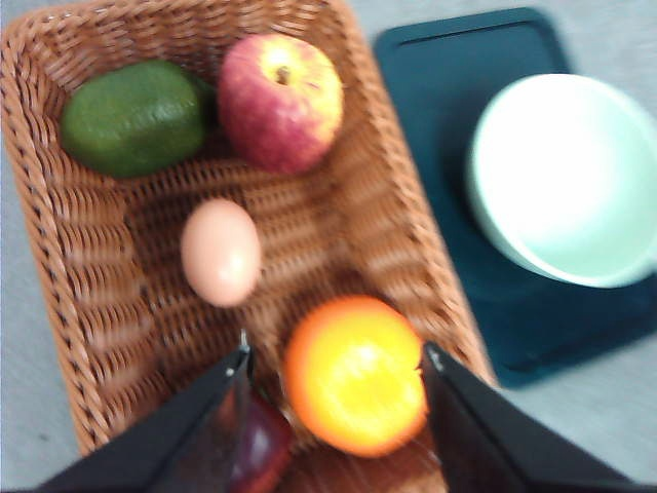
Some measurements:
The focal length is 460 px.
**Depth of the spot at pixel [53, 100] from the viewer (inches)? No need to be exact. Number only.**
10

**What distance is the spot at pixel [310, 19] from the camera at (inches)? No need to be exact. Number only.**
11

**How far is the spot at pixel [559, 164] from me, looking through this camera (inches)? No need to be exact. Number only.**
14

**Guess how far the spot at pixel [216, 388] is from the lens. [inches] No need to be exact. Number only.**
4

